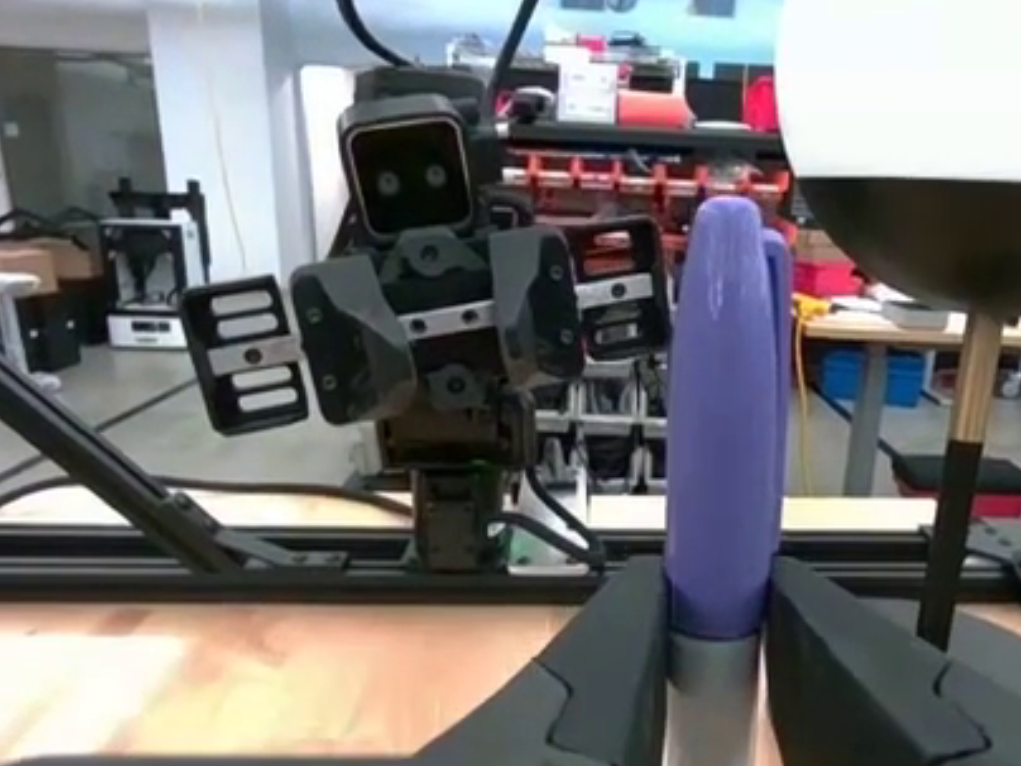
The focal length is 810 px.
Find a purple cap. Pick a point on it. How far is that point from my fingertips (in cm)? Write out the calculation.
Where the fingertips would meet: pixel (710, 585), depth ≈ 10.9 cm
Purple cap: pixel (724, 471), depth ≈ 9.5 cm
Forward = object depth - fingertip depth = 9.5 - 10.9 = -1.4 cm
Right of the fingertips ≈ 0.0 cm
Down from the fingertips ≈ -1.6 cm
Total distance = √(forward² + right² + down²) = √((-1.4)² + 0.0² + (-1.6)²) = 2.1 cm
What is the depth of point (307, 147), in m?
5.009
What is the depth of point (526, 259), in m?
0.295
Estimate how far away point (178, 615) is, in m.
0.464
